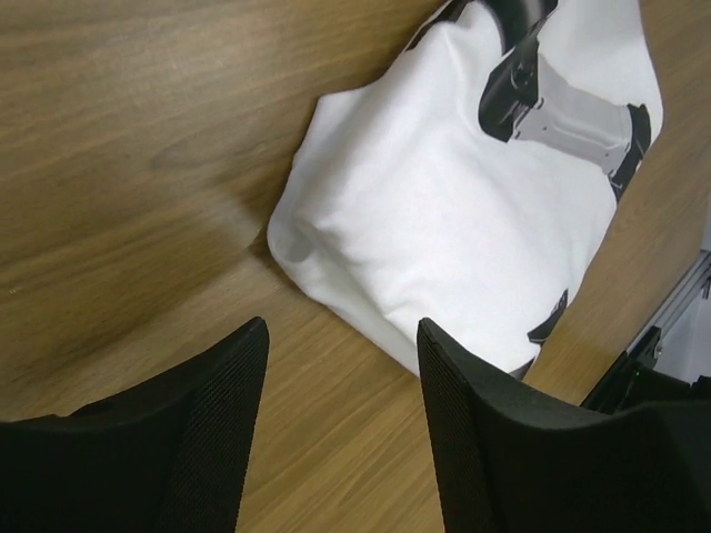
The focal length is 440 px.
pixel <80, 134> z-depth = 133 millimeters.
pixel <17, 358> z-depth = 137 millimeters.
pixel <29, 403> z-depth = 142 millimeters.
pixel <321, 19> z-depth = 175 millimeters.
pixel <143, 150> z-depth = 145 millimeters.
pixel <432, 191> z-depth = 196 millimeters.
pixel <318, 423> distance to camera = 230 millimeters.
